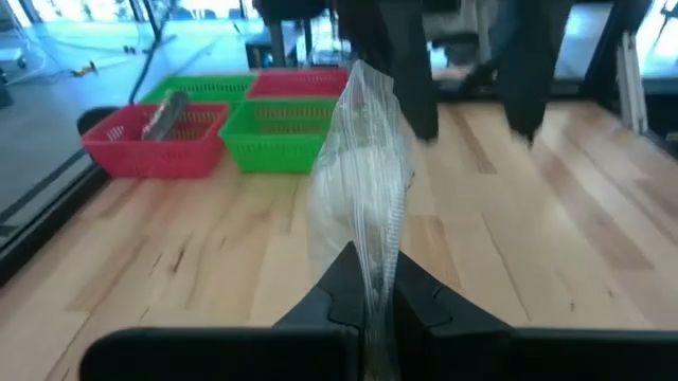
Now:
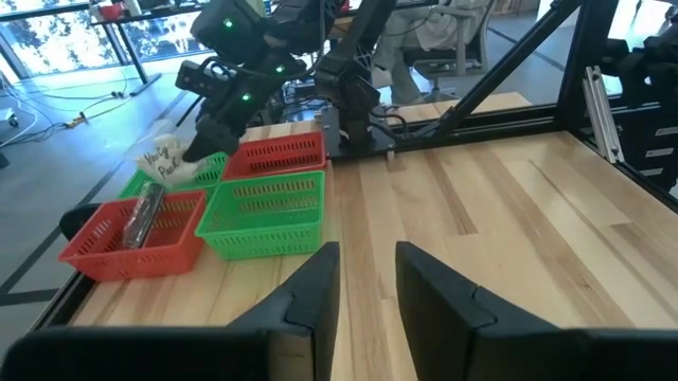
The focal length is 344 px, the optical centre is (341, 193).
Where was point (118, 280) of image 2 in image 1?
[132, 178]
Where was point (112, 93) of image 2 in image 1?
[124, 48]
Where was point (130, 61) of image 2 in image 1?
[147, 20]
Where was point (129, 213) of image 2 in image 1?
[149, 118]
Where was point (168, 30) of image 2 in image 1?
out of view
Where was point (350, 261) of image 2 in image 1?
hidden
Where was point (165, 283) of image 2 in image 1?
[180, 184]
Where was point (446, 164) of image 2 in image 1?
[469, 117]
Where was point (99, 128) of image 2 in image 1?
[107, 80]
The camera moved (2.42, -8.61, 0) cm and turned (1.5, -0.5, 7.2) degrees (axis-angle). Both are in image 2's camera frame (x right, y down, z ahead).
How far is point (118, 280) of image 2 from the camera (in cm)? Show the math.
In image 1: (132, 178)
Lens distortion: small
Without the rotation = (132, 178) rotated by (-1.5, 0.5, -7.2) degrees = (136, 213)
Parallax in y = 213 - 280 = -67 px
Pixels from centre = 213 - 193 = 20 px
Depth = (focal length × move down - pixels from centre × move ahead) / parallax = (344 × (-8.61) - 20 × 0) / (-67) = (-2961.84 - 0) / (-67) = -2961.84 / (-67) = 44.2 cm
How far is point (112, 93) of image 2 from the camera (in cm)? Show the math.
In image 1: (124, 48)
Lens distortion: small
Without the rotation = (124, 48) rotated by (-1.5, 0.5, -7.2) degrees = (115, 87)
Parallax in y = 87 - 93 = -6 px, too small to triangulate
Depth by eye ≈ 396.8 cm
